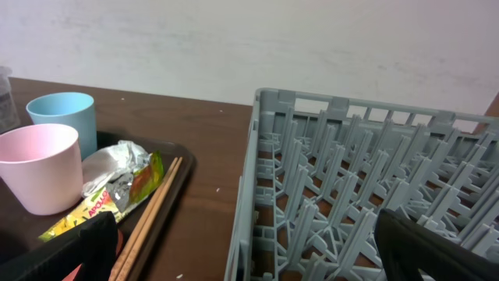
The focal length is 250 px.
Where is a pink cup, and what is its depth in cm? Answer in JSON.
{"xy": [45, 163], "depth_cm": 23.7}
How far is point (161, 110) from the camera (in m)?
0.546
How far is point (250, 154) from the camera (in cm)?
25.3
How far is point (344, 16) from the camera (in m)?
0.510
